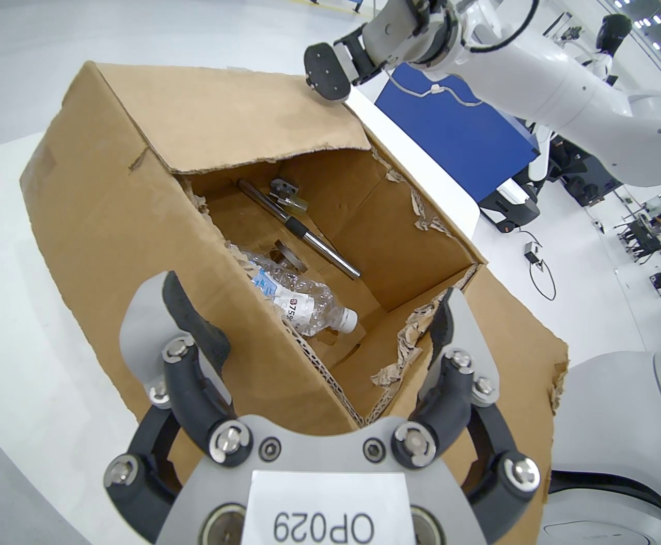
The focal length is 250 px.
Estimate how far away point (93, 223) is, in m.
0.152
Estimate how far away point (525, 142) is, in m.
0.842
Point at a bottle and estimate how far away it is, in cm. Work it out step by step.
Location: (308, 303)
Edges: (251, 252), (334, 329)
Apparent span = √((334 − 251)² + (329 − 252)²) = 113 px
Real span ≈ 12.9 cm
Depth = focal length × real span ÷ apparent span = 250 × 12.9 ÷ 113 = 28.5 cm
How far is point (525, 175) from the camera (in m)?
2.272
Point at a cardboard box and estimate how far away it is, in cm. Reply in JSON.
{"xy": [134, 137], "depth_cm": 14.0}
